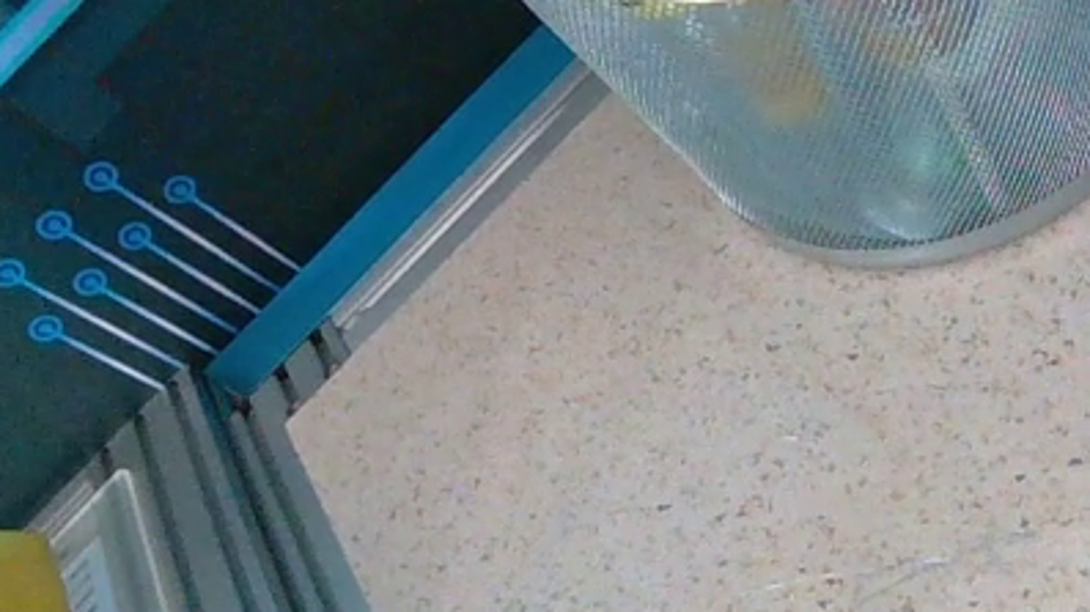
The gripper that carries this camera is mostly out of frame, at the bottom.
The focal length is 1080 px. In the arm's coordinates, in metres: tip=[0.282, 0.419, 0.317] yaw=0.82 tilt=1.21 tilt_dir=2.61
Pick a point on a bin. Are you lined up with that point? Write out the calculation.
Bin: at (959, 67)
Spot straight below the gripper: below the picture
Gap right in the picture ≈ 0.029 m
Gap up in the picture ≈ 0.211 m
Picture right, in the arm's axes = (cos(yaw), sin(yaw)) = (cos(0.82), sin(0.82)) = (0.682, 0.731)
Picture up, in the arm's axes = (-sin(yaw), cos(yaw)) = (-0.731, 0.682)
Move = gap right × picture right + gap up × picture up = 0.029 × (0.682, 0.731) + 0.211 × (-0.731, 0.682) = (-0.134, 0.165) m
Target = tip + move = (0.282, 0.419) + (-0.134, 0.165) = (0.148, 0.584) m
Distance to move = √((-0.134)² + 0.165²) = 0.213 m
Lined up (within 0.02 m)? 0.213 ≥ 0.02, so no
